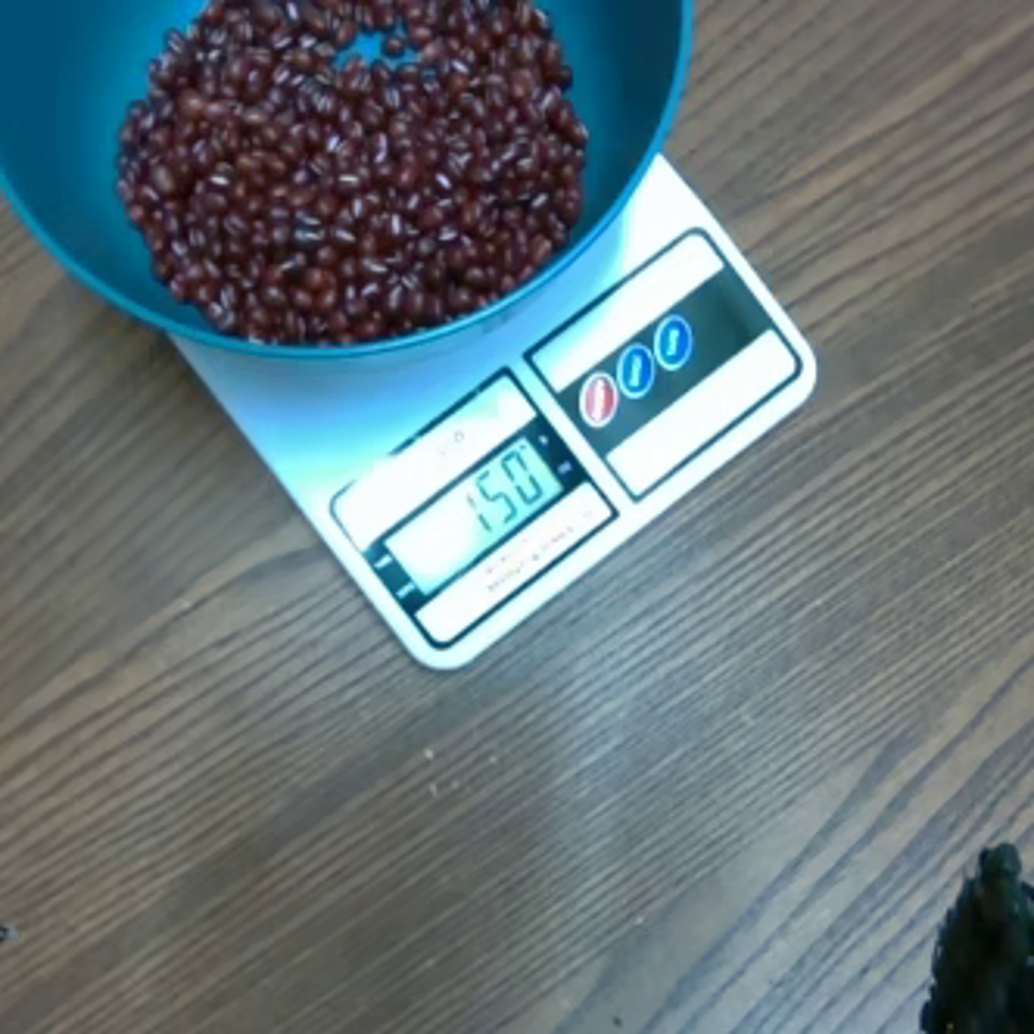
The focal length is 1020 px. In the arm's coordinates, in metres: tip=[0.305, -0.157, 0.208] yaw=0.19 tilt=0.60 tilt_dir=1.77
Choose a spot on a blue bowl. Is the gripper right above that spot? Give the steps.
Blue bowl: pixel (54, 51)
Where the gripper would land: (476, 778)
Error right in the picture ≈ -0.108 m
Error up in the picture ≈ 0.184 m
Picture right, in the arm's axes = (cos(yaw), sin(yaw)) = (cos(0.19), sin(0.19)) = (0.982, 0.189)
Picture up, in the arm's axes = (-sin(yaw), cos(yaw)) = (-0.189, 0.982)
Move = error right × picture right + error up × picture up = -0.108 × (0.982, 0.189) + 0.184 × (-0.189, 0.982) = (-0.141, 0.160) m
Target = tip + move = (0.305, -0.157) + (-0.141, 0.160) = (0.164, 0.003) m
Distance to move = √((-0.141)² + 0.160²) = 0.213 m
Lined up (within 0.02 m)? 0.213 ≥ 0.02, so no
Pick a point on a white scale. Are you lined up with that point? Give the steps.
White scale: pixel (484, 453)
Where the gripper would land: (476, 778)
Error right in the picture ≈ 0.001 m
Error up in the picture ≈ 0.096 m
Picture right, in the arm's axes = (cos(yaw), sin(yaw)) = (cos(0.19), sin(0.19)) = (0.982, 0.189)
Picture up, in the arm's axes = (-sin(yaw), cos(yaw)) = (-0.189, 0.982)
Move = error right × picture right + error up × picture up = 0.001 × (0.982, 0.189) + 0.096 × (-0.189, 0.982) = (-0.017, 0.094) m
Target = tip + move = (0.305, -0.157) + (-0.017, 0.094) = (0.288, -0.063) m
Distance to move = √((-0.017)² + 0.094²) = 0.096 m
Lined up (within 0.02 m)? 0.096 ≥ 0.02, so no
